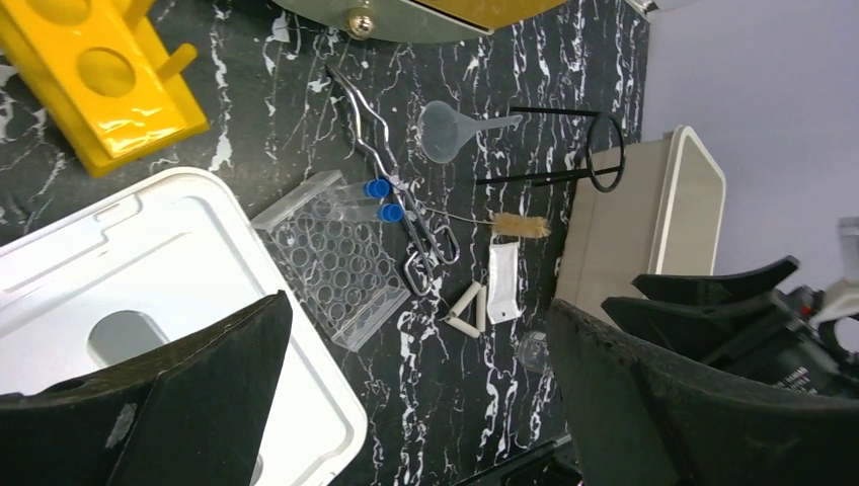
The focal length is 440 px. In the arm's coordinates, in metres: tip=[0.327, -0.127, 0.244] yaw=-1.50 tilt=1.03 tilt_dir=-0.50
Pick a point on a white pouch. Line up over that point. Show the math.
White pouch: at (502, 308)
Where the gripper would land: (211, 255)
Error right in the image ≈ 0.342 m
Error up in the image ≈ -0.085 m
Image right, in the arm's axes = (cos(yaw), sin(yaw)) = (cos(-1.50), sin(-1.50)) = (0.071, -0.997)
Image up, in the arm's axes = (-sin(yaw), cos(yaw)) = (0.997, 0.071)
Move = error right × image right + error up × image up = 0.342 × (0.071, -0.997) + (-0.085) × (0.997, 0.071) = (-0.060, -0.347) m
Goal = tip + move = (0.327, -0.127) + (-0.060, -0.347) = (0.267, -0.474) m
Length of the move = √((-0.060)² + (-0.347)²) = 0.352 m
Lined up before moving (within 0.02 m)? 0.352 ≥ 0.02, so no
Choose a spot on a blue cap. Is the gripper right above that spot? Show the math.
Blue cap: at (392, 212)
Where the gripper would land: (211, 255)
Error right in the image ≈ 0.104 m
Error up in the image ≈ 0.031 m
Image right, in the arm's axes = (cos(yaw), sin(yaw)) = (cos(-1.50), sin(-1.50)) = (0.071, -0.997)
Image up, in the arm's axes = (-sin(yaw), cos(yaw)) = (0.997, 0.071)
Move = error right × image right + error up × image up = 0.104 × (0.071, -0.997) + 0.031 × (0.997, 0.071) = (0.038, -0.101) m
Goal = tip + move = (0.327, -0.127) + (0.038, -0.101) = (0.365, -0.228) m
Length of the move = √(0.038² + (-0.101)²) = 0.108 m
Lined up (within 0.02 m)? 0.108 ≥ 0.02, so no
